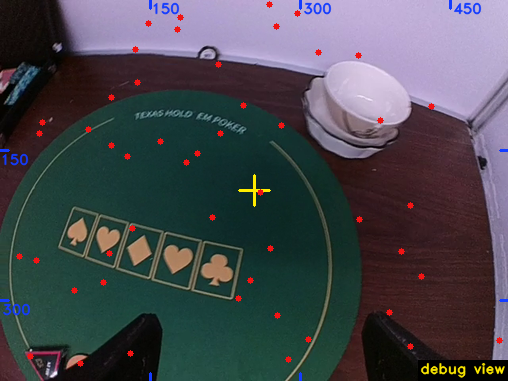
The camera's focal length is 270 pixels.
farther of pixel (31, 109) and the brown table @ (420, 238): pixel (31, 109)
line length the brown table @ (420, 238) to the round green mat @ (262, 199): 0.212 m
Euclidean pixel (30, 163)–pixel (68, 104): 0.122 m
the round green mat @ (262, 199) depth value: 0.310 m
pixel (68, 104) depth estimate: 0.370 m
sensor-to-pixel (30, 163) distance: 0.316 m
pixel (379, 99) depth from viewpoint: 0.337 m
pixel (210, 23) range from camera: 0.388 m
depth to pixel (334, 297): 0.264 m
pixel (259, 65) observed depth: 0.419 m
